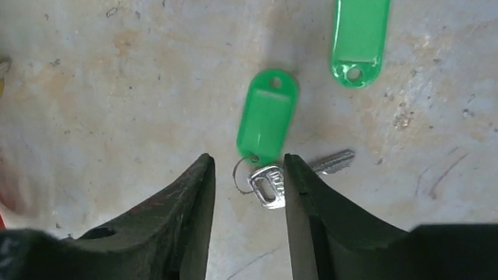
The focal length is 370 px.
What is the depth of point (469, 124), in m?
0.162
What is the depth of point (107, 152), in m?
0.199
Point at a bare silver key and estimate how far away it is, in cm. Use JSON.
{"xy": [266, 180], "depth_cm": 18.8}
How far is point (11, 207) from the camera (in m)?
0.224
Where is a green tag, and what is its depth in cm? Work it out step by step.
Pixel: (362, 2)
Edge pixels: (334, 26), (386, 30)
Size in pixels = √((386 − 334)² + (30 − 26)²) = 52 px
Real size ≈ 2.1 cm
Depth = focal length × real size ÷ size in pixels = 370 × 2.1 ÷ 52 = 14.9 cm
